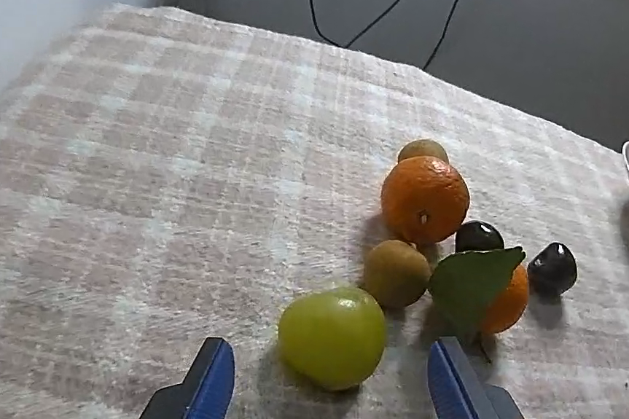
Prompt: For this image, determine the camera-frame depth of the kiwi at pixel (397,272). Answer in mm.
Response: About 165 mm.

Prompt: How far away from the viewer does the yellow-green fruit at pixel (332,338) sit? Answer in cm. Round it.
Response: About 13 cm.

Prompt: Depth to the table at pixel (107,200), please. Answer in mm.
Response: About 165 mm.

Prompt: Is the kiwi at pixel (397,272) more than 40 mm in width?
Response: No.

